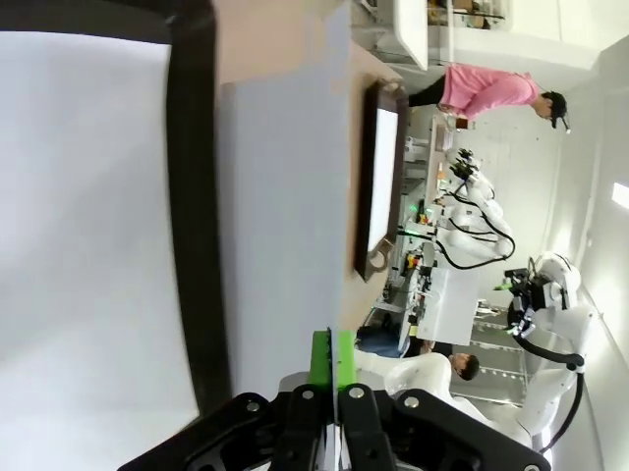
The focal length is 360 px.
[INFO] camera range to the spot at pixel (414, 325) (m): 2.42
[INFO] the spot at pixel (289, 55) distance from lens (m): 0.34
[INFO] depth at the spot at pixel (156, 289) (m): 0.22
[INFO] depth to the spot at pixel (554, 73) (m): 2.89
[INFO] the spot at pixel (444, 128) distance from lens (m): 2.32
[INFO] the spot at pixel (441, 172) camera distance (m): 2.52
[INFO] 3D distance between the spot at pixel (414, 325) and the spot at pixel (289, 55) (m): 2.36
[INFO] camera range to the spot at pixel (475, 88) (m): 2.23
